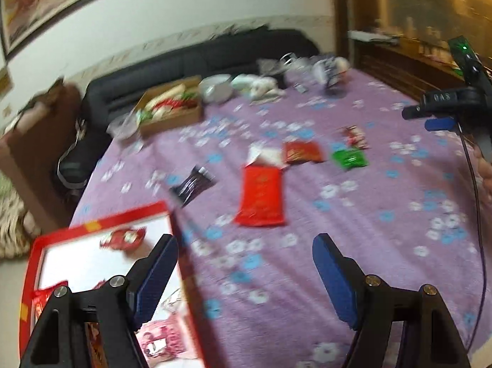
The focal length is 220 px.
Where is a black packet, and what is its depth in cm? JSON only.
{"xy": [192, 185], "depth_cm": 32.7}
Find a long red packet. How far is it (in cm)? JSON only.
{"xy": [263, 194], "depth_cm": 28.9}
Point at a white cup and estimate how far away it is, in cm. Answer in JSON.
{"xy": [215, 88], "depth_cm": 54.2}
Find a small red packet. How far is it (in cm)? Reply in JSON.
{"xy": [303, 152], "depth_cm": 34.8}
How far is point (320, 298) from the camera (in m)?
0.184
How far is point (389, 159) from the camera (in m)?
0.326
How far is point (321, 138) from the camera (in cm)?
39.2
